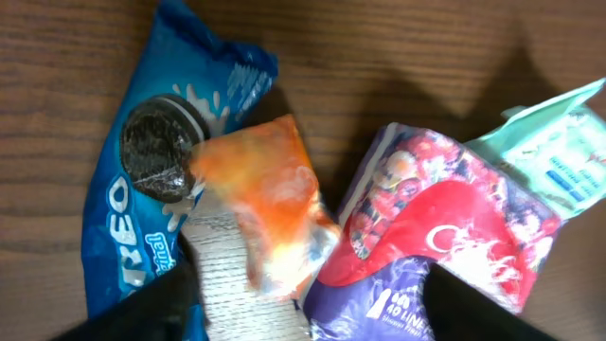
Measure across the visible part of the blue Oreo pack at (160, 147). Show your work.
Actual size ≈ 13.5 cm
Edges: (86, 290), (218, 39)
Apparent size = sqrt((218 - 86)^2 + (290 - 39)^2) = 284 px
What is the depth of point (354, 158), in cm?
19.3
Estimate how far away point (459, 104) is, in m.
0.207
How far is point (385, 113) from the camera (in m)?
0.193
